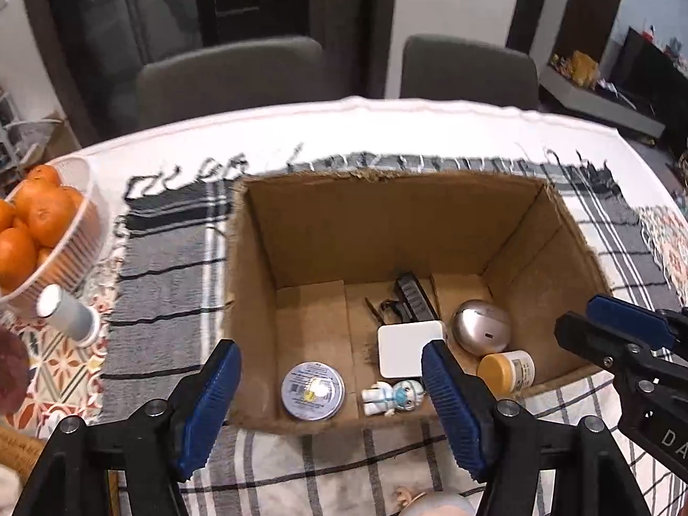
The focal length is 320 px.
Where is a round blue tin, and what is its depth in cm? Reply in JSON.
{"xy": [311, 388], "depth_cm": 23.7}
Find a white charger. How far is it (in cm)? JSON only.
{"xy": [407, 349], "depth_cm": 24.4}
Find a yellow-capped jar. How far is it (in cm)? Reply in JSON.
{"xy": [506, 370], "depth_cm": 22.6}
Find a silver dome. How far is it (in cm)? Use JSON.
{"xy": [481, 333], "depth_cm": 25.8}
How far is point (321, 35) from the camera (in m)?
1.257
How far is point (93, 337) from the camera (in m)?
0.278
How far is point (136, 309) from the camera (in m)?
0.301
